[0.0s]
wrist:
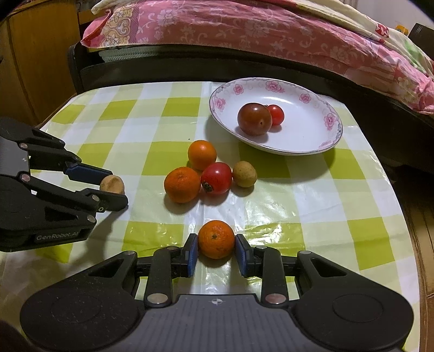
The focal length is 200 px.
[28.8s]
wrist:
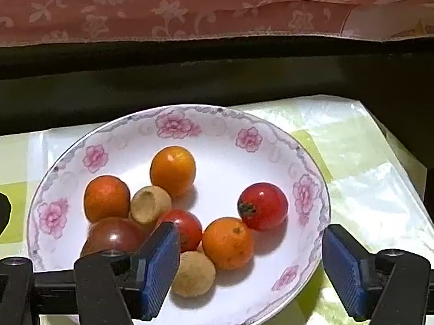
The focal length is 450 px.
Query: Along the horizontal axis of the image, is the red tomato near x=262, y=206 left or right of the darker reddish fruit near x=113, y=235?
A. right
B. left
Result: A
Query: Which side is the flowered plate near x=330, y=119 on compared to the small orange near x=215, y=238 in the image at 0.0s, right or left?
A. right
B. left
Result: A
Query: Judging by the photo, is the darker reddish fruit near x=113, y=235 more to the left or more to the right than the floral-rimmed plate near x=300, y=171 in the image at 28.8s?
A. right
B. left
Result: B
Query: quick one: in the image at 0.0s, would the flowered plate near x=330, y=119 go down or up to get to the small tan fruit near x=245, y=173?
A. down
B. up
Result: A
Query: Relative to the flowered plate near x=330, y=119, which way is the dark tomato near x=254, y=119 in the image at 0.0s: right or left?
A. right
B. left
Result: B
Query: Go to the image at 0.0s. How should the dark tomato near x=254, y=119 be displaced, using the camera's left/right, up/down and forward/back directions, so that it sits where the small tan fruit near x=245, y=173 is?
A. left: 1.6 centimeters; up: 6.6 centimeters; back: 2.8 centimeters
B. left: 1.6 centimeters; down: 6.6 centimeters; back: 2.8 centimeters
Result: B
